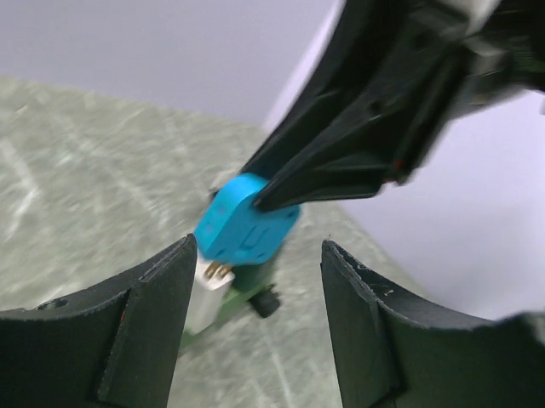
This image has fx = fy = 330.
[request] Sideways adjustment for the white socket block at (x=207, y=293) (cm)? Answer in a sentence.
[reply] The sideways correction needed to align the end effector with the white socket block at (x=207, y=293) is 4.6 centimeters left.
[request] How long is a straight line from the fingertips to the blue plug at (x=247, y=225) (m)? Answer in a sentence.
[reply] The blue plug at (x=247, y=225) sits 0.043 meters from the gripper's fingertips.
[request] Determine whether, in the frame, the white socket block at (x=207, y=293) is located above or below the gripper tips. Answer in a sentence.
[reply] The white socket block at (x=207, y=293) appears below the gripper tips in the frame.
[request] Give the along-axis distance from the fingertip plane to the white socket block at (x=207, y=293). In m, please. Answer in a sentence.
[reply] Only counting the approach direction, the white socket block at (x=207, y=293) is forward of the fingertip plane by 0.034 meters.
